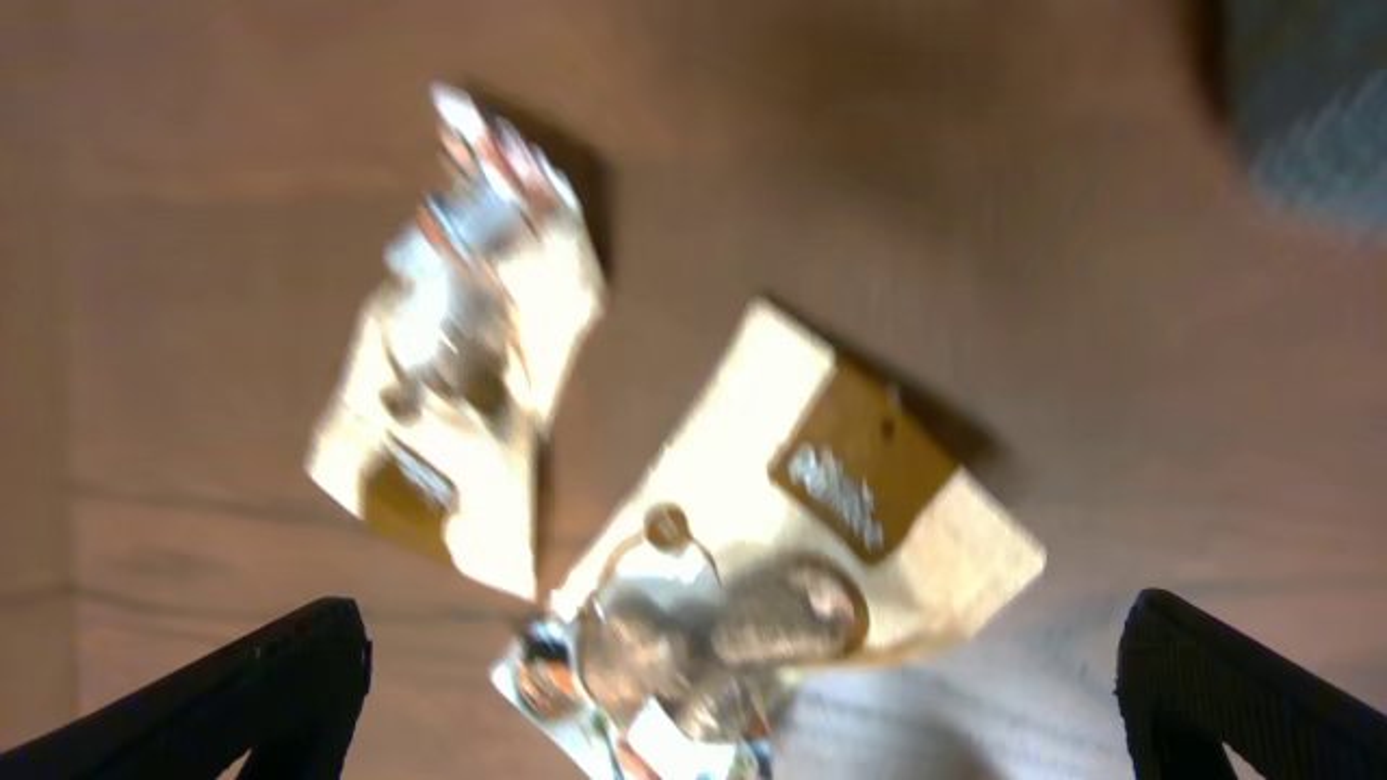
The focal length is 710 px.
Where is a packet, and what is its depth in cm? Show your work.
Pixel: (484, 310)
Edges: (412, 548), (546, 161)
Span in pixels = sqrt((546 - 412)^2 + (548 - 161)^2) = 410 px
Actual span: about 20.3 cm
Depth = focal length * actual span / span in pixels = 710 * 20.3 / 410 = 35.2 cm
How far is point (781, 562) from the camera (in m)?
0.316
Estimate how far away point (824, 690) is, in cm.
32.6
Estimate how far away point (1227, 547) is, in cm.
27.8
